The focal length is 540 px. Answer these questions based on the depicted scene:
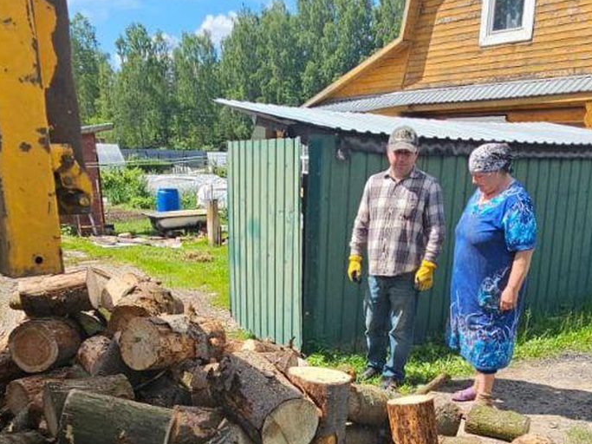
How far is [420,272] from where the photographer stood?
4.02 meters

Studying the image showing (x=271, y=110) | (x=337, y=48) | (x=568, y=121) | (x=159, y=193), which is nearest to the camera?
(x=271, y=110)

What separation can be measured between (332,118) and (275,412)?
355 cm

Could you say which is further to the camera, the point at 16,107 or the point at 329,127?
the point at 329,127

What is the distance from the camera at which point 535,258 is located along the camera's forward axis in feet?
20.4

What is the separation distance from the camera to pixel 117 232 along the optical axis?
14.0 m

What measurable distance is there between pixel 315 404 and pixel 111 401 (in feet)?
3.26

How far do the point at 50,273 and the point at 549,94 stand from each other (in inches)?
395

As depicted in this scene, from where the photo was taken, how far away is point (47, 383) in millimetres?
2649

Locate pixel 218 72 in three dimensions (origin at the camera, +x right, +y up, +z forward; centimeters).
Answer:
(-858, 1659, 6150)

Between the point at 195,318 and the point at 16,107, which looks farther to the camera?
the point at 195,318

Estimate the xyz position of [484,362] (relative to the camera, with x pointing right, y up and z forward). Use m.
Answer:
(1.33, -1.00, 3.74)

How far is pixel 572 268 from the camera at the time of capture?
663 centimetres

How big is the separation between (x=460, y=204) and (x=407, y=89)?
8.09 metres

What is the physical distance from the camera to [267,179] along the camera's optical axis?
17.6ft

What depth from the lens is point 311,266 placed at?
4.94 m

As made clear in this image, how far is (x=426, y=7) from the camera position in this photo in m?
13.1

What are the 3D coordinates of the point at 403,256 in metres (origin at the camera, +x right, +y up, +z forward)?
(0.82, -0.26, 4.10)

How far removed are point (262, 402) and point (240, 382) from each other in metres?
0.16

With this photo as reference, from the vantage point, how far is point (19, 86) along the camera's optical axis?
1670 mm

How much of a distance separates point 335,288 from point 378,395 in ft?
6.32

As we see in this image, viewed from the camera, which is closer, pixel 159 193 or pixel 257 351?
pixel 257 351

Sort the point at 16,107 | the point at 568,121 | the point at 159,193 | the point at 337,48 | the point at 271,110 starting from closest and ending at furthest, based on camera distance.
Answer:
the point at 16,107
the point at 271,110
the point at 568,121
the point at 159,193
the point at 337,48
